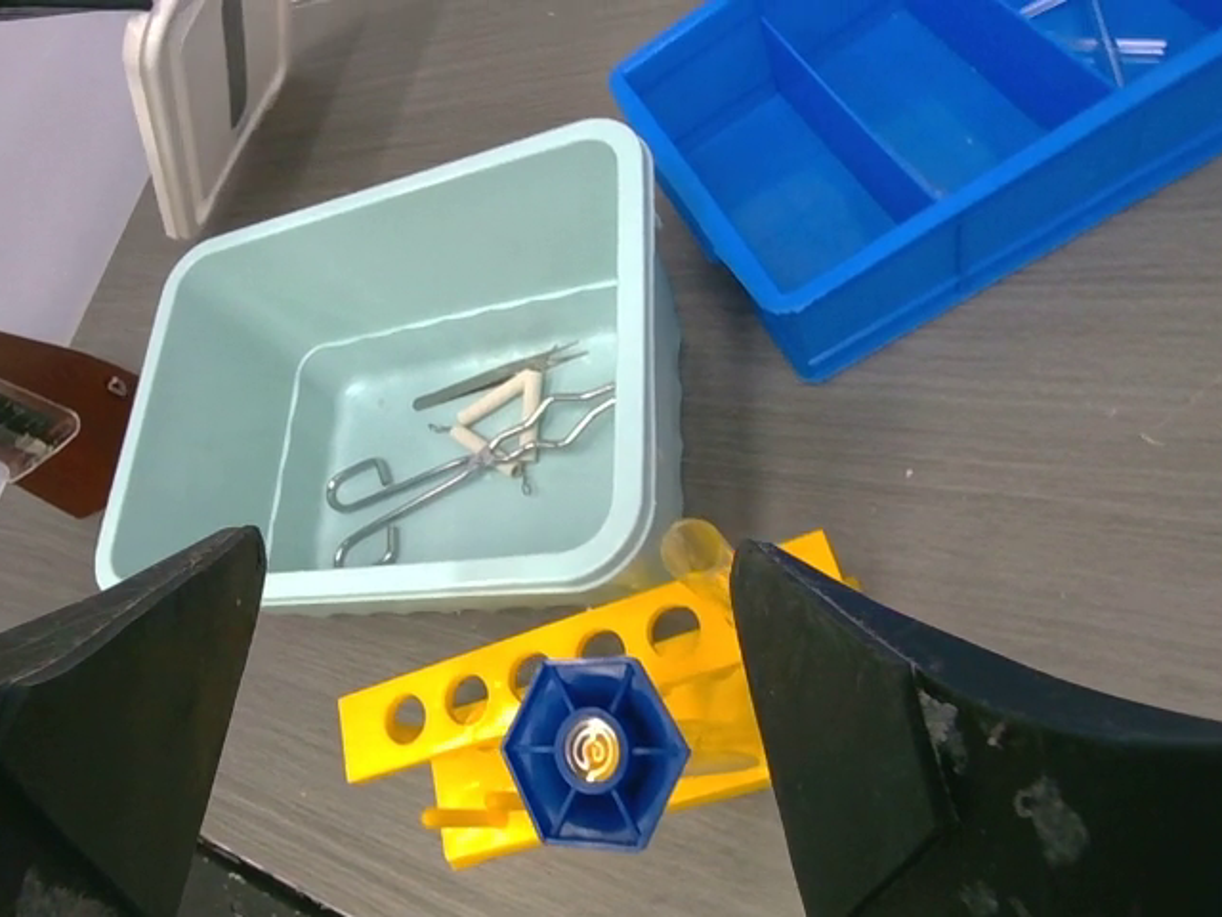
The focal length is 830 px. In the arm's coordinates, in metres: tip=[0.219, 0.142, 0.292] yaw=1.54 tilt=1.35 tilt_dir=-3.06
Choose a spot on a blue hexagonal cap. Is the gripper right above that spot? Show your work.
Blue hexagonal cap: at (594, 749)
Spot straight below the gripper: (787, 734)
Error right in the picture ≈ -0.025 m
Error up in the picture ≈ -0.022 m
Picture right, in the arm's axes = (cos(yaw), sin(yaw)) = (cos(1.54), sin(1.54)) = (0.031, 1.000)
Picture up, in the arm's axes = (-sin(yaw), cos(yaw)) = (-1.000, 0.031)
Move = error right * picture right + error up * picture up = -0.025 * (0.031, 1.000) + (-0.022) * (-1.000, 0.031) = (0.021, -0.026) m
New position = tip + move = (0.219, 0.142) + (0.021, -0.026) = (0.240, 0.116) m
Distance to move = sqrt(0.021^2 + (-0.026)^2) = 0.033 m
Lined up (within 0.02 m)? 0.033 >= 0.02, so no
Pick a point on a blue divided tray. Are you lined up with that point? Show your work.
Blue divided tray: at (904, 170)
Spot straight below the gripper: (787, 734)
Error right in the picture ≈ 0.099 m
Error up in the picture ≈ 0.241 m
Picture right, in the arm's axes = (cos(yaw), sin(yaw)) = (cos(1.54), sin(1.54)) = (0.031, 1.000)
Picture up, in the arm's axes = (-sin(yaw), cos(yaw)) = (-1.000, 0.031)
Move = error right * picture right + error up * picture up = 0.099 * (0.031, 1.000) + 0.241 * (-1.000, 0.031) = (-0.238, 0.106) m
New position = tip + move = (0.219, 0.142) + (-0.238, 0.106) = (-0.019, 0.248) m
Distance to move = sqrt((-0.238)^2 + 0.106^2) = 0.261 m
Lined up (within 0.02 m)? 0.261 >= 0.02, so no
